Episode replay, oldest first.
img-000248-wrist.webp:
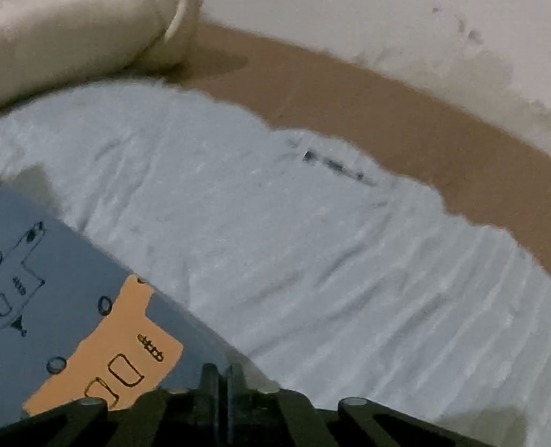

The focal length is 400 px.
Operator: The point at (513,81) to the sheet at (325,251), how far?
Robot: 36.8 inches
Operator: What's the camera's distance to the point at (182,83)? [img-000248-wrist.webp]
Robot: 30.7 inches
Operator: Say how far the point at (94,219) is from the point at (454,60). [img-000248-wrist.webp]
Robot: 41.1 inches
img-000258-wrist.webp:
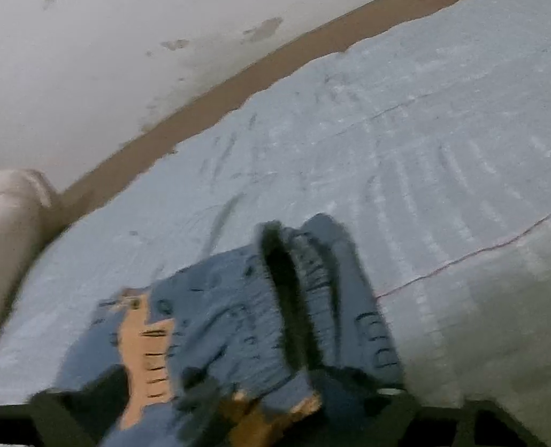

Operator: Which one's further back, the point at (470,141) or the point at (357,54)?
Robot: the point at (357,54)
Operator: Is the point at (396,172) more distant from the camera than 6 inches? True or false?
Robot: true
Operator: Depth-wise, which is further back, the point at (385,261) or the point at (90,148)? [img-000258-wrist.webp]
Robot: the point at (90,148)
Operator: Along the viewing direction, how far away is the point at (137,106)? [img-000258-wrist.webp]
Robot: 58.3 inches
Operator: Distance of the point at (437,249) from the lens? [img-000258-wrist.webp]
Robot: 7.9 inches
